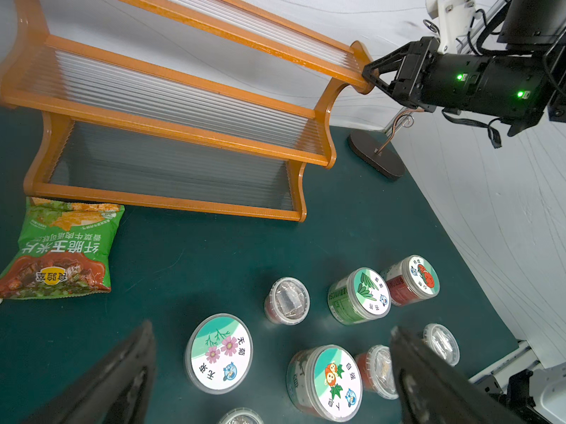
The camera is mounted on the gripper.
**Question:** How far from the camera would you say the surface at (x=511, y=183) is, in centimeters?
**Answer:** About 66.9 cm from the camera.

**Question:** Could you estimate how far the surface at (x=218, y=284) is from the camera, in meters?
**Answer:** It's 0.422 m away.

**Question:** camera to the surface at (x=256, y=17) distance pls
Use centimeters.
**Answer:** Maybe 32.2 cm.

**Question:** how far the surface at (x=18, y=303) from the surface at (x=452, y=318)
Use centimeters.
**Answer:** Around 83.2 cm, point to point.

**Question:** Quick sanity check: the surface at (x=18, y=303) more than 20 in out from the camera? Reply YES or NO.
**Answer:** NO.

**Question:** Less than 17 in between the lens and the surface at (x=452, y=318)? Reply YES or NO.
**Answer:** NO.

